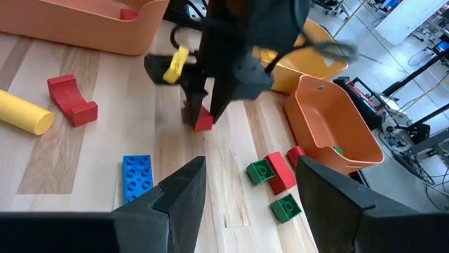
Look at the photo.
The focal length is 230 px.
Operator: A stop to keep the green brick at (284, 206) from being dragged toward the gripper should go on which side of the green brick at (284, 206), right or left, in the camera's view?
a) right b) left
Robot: b) left
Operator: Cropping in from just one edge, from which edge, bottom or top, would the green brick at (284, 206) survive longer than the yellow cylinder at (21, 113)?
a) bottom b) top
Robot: b) top
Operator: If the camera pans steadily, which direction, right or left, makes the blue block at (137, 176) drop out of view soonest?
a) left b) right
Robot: b) right
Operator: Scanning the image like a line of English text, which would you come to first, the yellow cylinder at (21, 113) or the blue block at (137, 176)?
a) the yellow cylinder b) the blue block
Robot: a) the yellow cylinder
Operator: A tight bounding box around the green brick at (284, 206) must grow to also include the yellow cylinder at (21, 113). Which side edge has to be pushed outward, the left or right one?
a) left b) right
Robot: a) left
